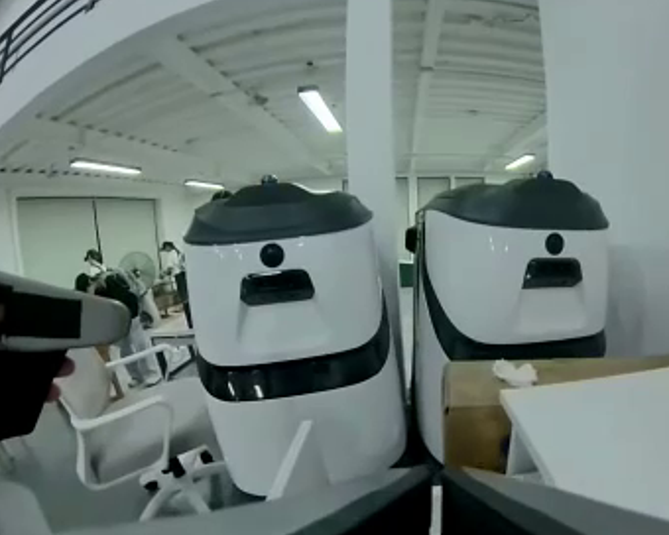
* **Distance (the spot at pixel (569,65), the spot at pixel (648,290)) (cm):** 106.1
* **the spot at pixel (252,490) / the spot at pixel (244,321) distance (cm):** 54.2
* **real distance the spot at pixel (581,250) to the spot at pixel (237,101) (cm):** 365.4
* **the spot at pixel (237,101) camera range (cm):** 327.9
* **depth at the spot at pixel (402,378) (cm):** 94.9
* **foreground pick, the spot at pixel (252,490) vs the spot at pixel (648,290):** spot at pixel (648,290)
